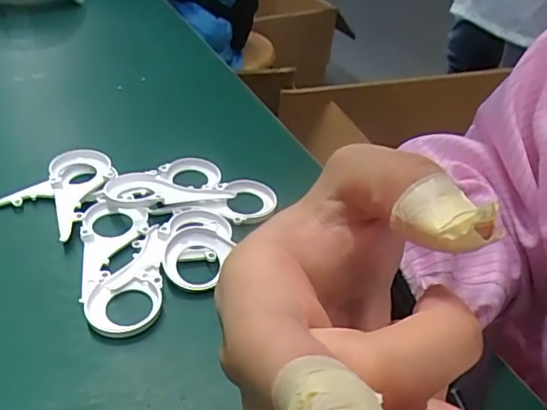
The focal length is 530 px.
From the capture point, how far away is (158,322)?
1.050 feet

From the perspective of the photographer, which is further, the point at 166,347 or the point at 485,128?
the point at 485,128

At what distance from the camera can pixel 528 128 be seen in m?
0.324

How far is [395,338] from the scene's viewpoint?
0.373 feet

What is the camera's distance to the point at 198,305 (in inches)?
13.13

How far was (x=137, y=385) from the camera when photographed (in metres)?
0.287

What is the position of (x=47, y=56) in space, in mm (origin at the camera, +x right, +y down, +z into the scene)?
(-287, -189, 671)

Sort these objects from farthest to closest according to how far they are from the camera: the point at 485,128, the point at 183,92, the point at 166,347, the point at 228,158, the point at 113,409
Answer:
the point at 228,158 → the point at 183,92 → the point at 485,128 → the point at 166,347 → the point at 113,409

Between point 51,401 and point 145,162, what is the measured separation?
2.300ft

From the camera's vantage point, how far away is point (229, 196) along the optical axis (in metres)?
0.412

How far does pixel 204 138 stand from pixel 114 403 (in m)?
0.682

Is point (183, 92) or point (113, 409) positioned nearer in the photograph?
point (113, 409)

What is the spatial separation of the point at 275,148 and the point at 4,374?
79.4 cm

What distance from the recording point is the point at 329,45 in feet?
6.154

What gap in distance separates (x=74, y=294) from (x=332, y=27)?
168.4cm

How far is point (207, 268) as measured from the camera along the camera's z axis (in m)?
0.358

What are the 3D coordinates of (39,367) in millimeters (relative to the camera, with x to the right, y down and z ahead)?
(-130, 90, 292)

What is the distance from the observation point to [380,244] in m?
0.170

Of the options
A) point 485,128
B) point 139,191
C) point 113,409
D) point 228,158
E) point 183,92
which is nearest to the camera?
point 113,409

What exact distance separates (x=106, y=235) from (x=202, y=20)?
0.977 meters

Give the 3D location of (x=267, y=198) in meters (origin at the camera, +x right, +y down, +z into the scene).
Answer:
(-0.005, -0.005, 0.422)

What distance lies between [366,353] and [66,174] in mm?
370

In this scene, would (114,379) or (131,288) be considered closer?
(114,379)
